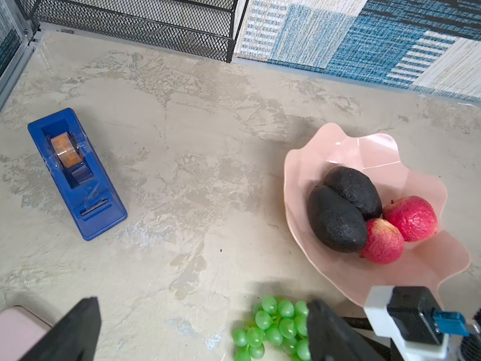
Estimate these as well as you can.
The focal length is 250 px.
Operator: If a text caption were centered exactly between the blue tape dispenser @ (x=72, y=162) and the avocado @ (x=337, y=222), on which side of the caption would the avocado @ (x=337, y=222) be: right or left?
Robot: right
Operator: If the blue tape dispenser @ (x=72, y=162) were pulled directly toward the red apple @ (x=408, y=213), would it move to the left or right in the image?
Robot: right
